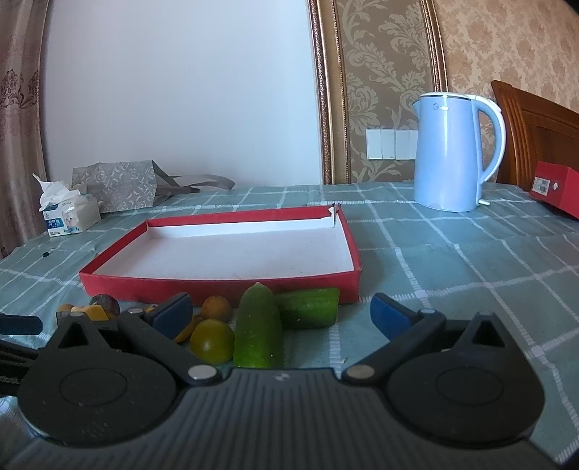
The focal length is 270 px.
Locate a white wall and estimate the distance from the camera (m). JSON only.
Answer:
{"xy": [180, 90], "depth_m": 0.791}

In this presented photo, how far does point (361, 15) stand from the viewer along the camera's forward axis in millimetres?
583

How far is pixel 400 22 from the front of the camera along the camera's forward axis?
22.67 inches

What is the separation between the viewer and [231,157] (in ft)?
2.832

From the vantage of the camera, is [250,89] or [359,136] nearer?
[359,136]

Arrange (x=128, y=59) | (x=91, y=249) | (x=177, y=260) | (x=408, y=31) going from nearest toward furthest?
(x=177, y=260) < (x=91, y=249) < (x=408, y=31) < (x=128, y=59)

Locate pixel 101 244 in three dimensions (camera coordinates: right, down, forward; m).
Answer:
(-0.329, 0.029, 0.418)

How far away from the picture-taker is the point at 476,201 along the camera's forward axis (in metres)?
0.442

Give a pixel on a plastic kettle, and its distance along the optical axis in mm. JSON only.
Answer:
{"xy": [449, 155], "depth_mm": 432}

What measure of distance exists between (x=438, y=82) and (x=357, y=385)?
2.883ft

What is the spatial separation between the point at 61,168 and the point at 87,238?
2.694 ft

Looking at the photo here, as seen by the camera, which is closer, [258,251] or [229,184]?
[258,251]

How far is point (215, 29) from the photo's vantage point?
27.78 inches

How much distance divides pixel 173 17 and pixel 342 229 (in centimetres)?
96.1

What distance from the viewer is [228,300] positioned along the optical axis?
0.243m

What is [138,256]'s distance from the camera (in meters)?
0.363

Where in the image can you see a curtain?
(18, 126)

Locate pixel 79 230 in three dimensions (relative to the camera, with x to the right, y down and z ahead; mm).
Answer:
(-468, 3, 500)

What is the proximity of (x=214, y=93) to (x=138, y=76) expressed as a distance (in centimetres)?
32.8

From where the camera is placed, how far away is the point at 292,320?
0.204m
